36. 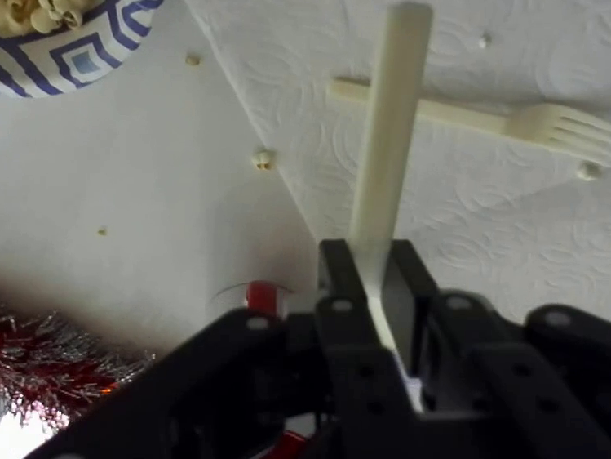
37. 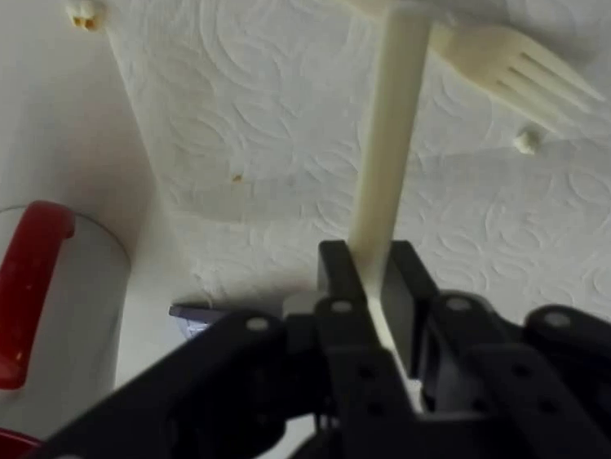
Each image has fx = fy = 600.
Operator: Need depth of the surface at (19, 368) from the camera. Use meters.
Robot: 0.177 m
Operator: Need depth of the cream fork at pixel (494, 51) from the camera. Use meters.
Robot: 0.227 m
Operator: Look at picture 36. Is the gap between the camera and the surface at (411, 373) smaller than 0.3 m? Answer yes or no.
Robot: yes
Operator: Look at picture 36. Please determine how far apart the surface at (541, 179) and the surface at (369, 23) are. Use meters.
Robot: 0.137 m
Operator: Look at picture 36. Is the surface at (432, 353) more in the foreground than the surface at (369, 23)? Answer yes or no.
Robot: yes
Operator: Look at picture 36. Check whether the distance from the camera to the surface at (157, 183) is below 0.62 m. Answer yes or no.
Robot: yes
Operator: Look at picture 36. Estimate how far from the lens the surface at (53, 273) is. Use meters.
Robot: 0.382 m
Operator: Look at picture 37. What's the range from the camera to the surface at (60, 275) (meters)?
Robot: 0.210 m
